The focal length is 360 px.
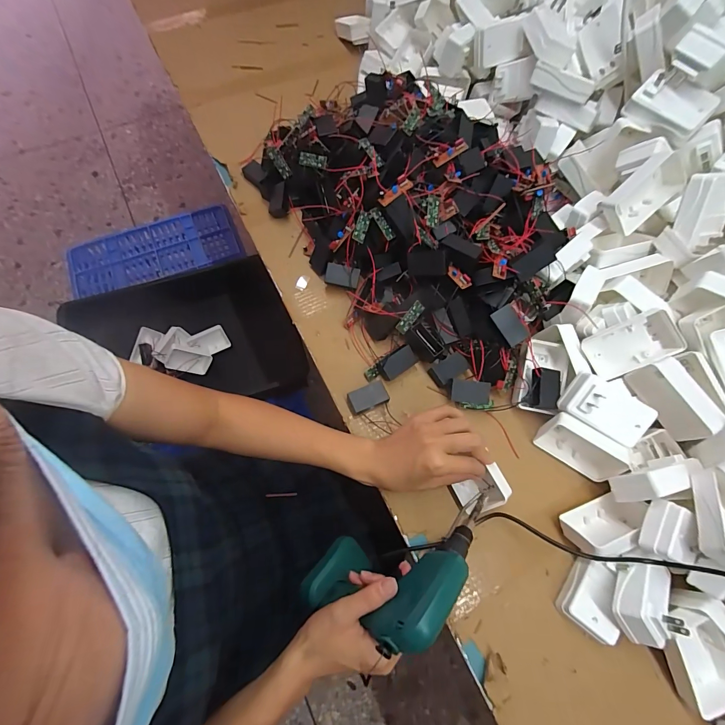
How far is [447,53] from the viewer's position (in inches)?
24.25

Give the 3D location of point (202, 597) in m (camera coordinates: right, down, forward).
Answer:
(-0.127, 0.187, 0.280)

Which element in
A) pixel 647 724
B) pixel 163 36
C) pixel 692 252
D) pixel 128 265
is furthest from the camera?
pixel 128 265

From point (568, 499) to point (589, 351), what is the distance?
0.187 m

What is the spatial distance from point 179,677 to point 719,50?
78.4 centimetres

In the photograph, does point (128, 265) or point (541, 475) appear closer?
point (541, 475)

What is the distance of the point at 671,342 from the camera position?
0.427 meters

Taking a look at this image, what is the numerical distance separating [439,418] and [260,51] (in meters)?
0.850

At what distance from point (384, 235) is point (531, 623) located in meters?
0.489

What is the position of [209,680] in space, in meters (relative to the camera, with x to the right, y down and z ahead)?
(-0.115, 0.238, 0.262)

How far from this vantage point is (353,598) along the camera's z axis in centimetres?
33.2

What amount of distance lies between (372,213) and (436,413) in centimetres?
27.4

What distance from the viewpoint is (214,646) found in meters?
0.278

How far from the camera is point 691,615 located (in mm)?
363

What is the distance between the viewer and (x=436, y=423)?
0.394 meters

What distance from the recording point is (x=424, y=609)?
295 mm

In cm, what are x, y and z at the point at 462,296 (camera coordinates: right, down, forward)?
(12.9, -8.5, 46.9)

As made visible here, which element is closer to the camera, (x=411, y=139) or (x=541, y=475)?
(x=541, y=475)

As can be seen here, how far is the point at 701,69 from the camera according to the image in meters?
0.424

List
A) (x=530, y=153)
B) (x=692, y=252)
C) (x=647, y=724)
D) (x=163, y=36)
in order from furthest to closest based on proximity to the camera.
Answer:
(x=163, y=36)
(x=530, y=153)
(x=692, y=252)
(x=647, y=724)

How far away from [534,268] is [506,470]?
10.07 inches

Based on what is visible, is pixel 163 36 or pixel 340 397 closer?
pixel 340 397

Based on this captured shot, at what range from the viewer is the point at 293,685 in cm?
32.2
